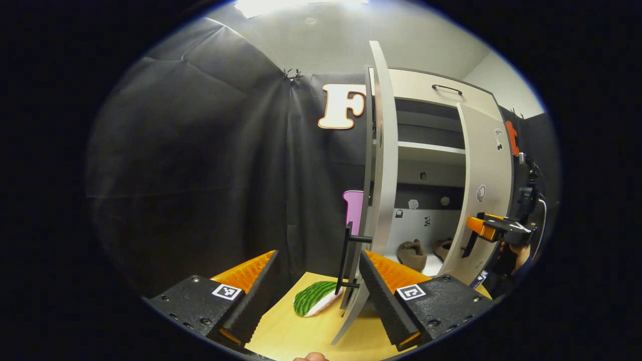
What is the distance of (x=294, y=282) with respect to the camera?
775 mm

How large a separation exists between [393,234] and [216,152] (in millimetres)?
760

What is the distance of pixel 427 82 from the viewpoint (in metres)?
0.32

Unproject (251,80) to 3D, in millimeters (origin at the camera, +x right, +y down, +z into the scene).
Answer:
(-264, -436, 438)

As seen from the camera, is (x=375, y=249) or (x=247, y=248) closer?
(x=375, y=249)

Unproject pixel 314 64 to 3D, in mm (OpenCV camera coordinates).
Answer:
(-42, -816, 709)

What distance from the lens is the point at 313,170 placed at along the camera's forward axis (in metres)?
0.76

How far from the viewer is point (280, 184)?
0.72 meters

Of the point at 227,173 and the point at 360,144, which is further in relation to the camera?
the point at 360,144

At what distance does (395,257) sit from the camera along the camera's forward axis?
0.53 metres

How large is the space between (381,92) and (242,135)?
0.47m

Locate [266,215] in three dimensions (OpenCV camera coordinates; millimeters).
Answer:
(-234, 151, 639)

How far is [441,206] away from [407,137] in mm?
381

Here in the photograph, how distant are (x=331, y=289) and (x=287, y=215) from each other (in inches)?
18.00

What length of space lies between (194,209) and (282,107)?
0.65 m

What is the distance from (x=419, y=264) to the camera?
0.39m

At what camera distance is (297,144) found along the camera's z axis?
766 mm

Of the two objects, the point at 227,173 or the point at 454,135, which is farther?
the point at 454,135

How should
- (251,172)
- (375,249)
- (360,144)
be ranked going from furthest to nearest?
(360,144) → (251,172) → (375,249)

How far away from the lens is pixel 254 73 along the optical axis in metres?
0.44

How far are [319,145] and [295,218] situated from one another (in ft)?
1.38

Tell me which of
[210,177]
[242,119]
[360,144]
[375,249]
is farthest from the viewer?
[360,144]

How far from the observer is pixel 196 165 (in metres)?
0.31
